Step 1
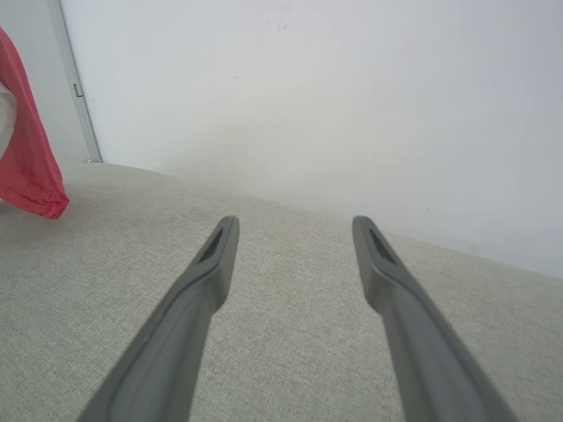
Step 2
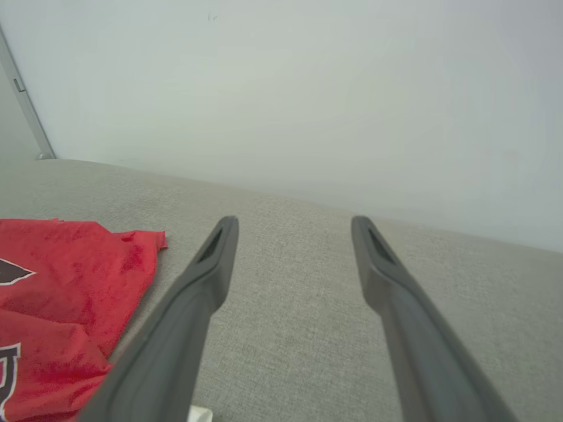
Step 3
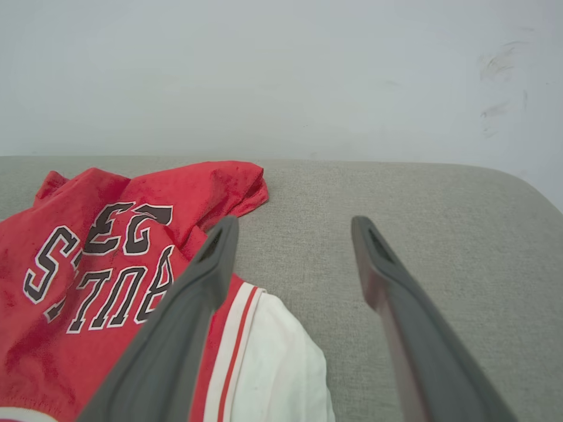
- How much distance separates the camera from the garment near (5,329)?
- 22.6 centimeters.
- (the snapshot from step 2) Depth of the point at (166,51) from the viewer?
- 60.0 centimeters.
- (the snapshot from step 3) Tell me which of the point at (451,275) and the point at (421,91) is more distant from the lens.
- The point at (421,91).
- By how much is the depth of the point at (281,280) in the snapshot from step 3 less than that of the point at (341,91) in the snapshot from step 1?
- 24.2 centimeters.
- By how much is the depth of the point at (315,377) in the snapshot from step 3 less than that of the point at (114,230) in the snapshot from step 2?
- 18.0 centimeters.
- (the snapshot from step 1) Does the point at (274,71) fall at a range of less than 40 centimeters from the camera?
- No.
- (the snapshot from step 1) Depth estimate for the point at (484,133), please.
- 43.0 centimeters.
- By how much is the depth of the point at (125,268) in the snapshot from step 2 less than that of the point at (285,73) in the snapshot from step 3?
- 26.4 centimeters.
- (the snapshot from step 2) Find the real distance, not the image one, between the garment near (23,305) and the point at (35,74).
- 86.3 centimeters.
